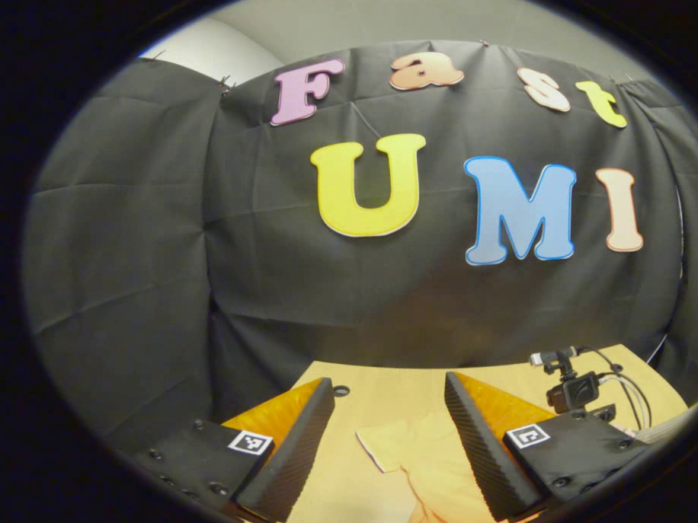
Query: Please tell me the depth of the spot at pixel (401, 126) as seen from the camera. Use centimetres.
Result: Close to 64.9 cm.
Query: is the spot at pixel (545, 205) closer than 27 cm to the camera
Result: No
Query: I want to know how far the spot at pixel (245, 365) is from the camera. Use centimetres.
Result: About 89.9 cm from the camera.
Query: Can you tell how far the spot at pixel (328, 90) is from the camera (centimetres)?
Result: Somewhere near 72.0 cm.
